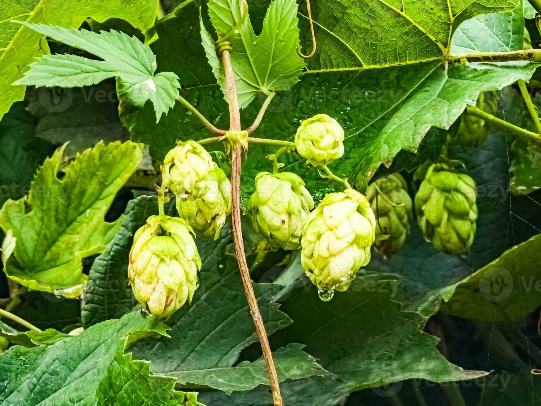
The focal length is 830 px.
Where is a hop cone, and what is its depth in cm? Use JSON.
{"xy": [163, 265], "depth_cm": 27.2}
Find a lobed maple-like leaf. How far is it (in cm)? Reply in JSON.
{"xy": [113, 65], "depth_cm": 27.7}
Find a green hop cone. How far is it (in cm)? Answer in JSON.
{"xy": [337, 240], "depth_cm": 27.2}
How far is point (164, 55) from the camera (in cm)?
35.1
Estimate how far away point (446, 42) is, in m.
0.341
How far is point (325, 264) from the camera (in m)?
0.273
